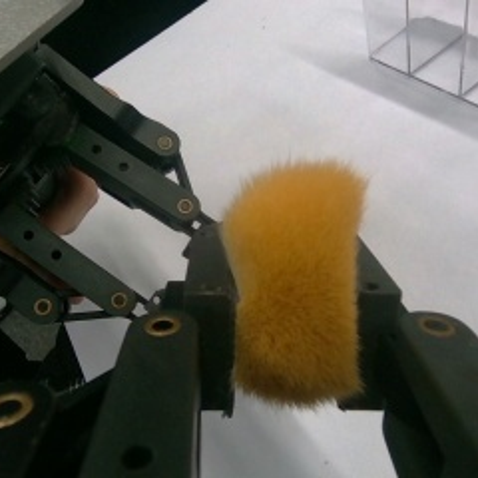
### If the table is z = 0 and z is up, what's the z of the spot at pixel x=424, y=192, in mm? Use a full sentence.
The spot at pixel x=424, y=192 is 0 mm above the table.

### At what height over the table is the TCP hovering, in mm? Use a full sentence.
The tool tip's height over the table is 120 mm.

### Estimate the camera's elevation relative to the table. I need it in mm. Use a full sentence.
The camera is 213 mm above the table.

